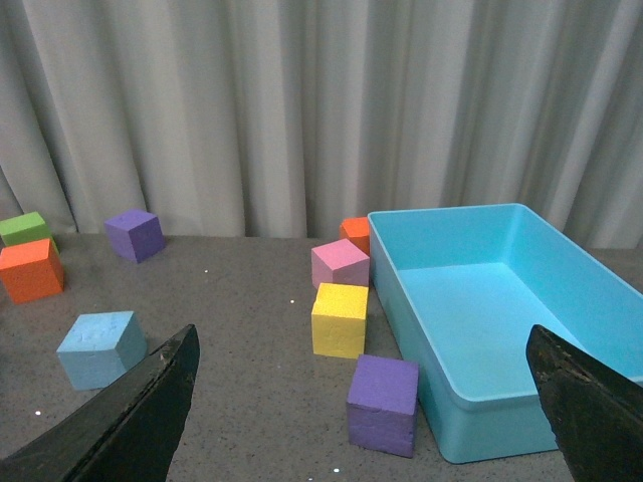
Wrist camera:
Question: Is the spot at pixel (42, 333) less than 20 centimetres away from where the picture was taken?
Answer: no

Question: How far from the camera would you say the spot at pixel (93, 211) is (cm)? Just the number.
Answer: 69.6

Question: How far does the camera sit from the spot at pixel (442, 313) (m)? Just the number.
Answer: 0.532

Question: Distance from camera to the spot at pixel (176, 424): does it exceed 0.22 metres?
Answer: no

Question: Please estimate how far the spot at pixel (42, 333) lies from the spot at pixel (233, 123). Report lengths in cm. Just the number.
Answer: 40.3

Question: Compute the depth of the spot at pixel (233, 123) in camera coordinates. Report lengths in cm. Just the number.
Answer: 64.6

